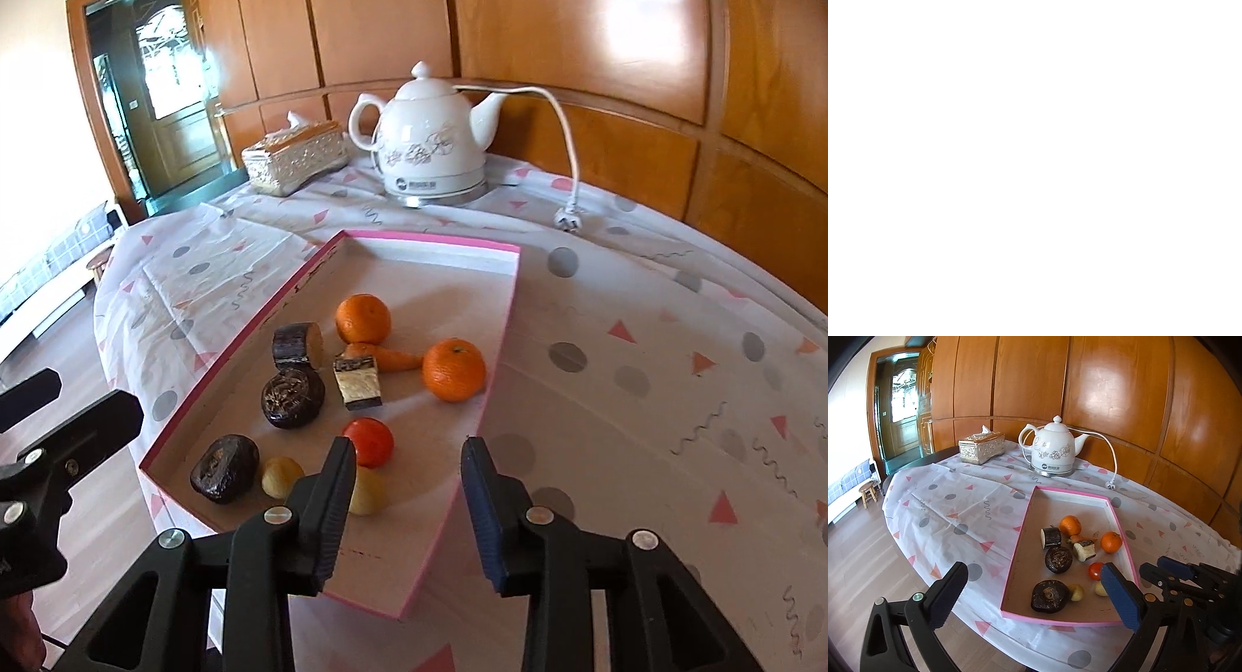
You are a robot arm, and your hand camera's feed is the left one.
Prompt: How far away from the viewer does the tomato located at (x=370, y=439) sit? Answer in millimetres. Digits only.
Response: 191

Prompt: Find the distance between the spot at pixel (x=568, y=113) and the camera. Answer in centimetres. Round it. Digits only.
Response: 39

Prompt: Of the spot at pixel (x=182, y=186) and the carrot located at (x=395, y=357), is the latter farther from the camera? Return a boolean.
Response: False

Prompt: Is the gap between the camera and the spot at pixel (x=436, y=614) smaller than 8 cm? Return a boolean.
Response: False

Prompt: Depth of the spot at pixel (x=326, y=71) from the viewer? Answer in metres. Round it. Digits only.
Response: 0.64

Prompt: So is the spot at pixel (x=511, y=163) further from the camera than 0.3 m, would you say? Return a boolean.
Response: True

